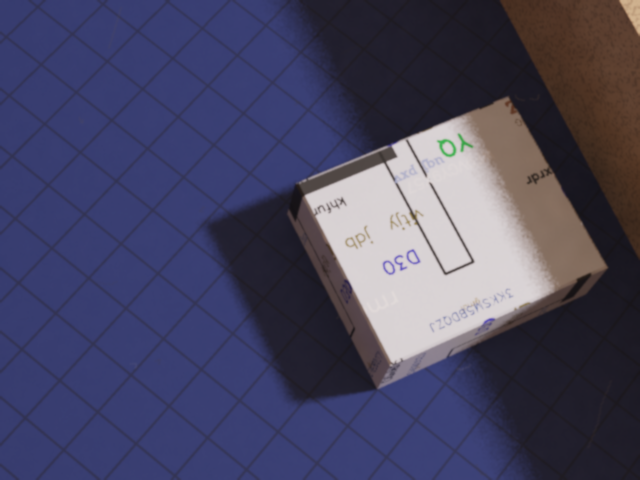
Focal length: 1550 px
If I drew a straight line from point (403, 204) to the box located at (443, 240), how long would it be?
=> Roughly 1.7 cm.
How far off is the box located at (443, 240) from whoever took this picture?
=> Roughly 49.9 cm.
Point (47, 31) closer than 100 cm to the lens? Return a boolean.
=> True
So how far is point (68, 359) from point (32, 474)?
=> Roughly 3.9 cm.
